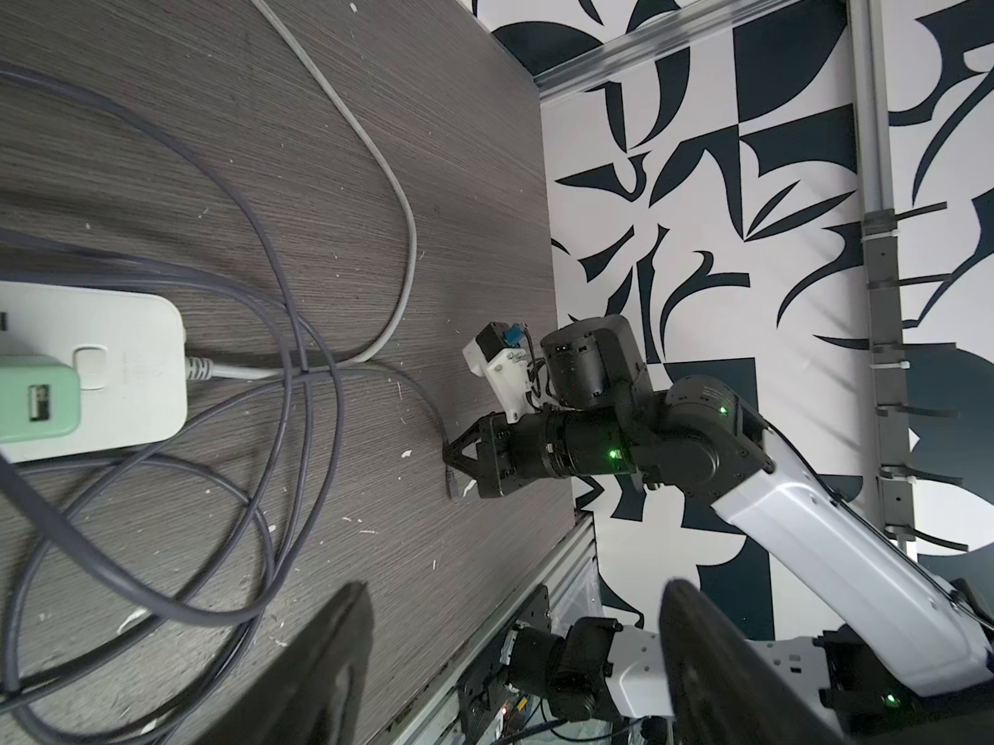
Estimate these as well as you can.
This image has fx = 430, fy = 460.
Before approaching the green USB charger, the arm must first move 17 centimeters left and 1 centimeter up.
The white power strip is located 24 centimeters from the end effector's fingertips.
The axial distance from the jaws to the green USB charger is 7 centimeters.
